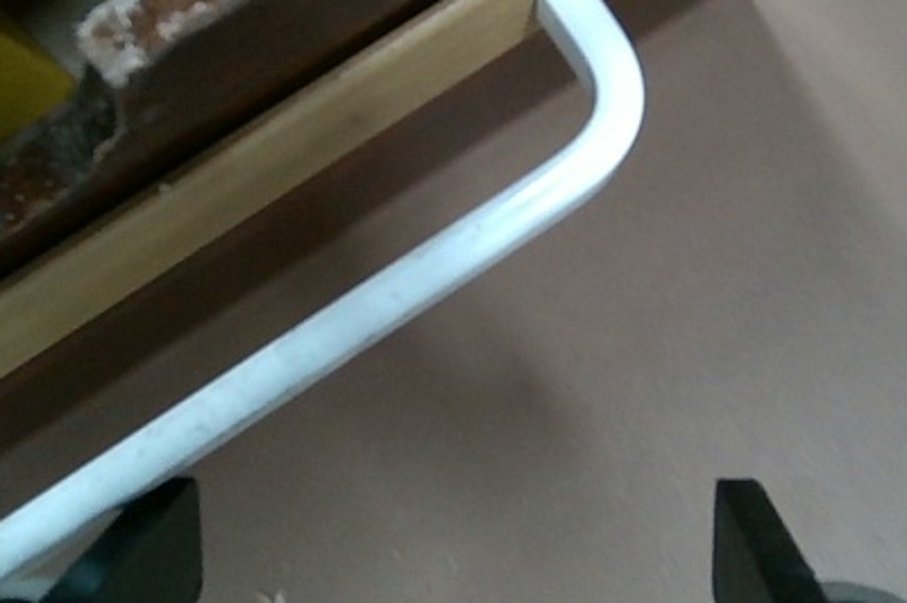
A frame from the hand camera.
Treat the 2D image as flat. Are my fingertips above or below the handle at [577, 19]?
below
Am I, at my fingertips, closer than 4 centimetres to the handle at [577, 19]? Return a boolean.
false
